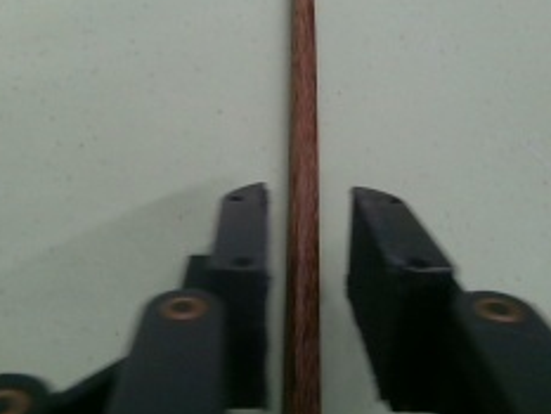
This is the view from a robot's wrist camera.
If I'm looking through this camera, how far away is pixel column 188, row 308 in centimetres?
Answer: 7.1cm
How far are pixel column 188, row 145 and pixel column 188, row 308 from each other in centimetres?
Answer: 5.8cm
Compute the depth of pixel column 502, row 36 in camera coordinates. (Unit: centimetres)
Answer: 17.0cm
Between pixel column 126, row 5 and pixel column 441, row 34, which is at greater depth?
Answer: Pixel column 441, row 34
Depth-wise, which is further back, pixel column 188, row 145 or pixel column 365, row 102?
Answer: Pixel column 365, row 102
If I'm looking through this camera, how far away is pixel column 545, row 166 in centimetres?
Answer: 15.7cm
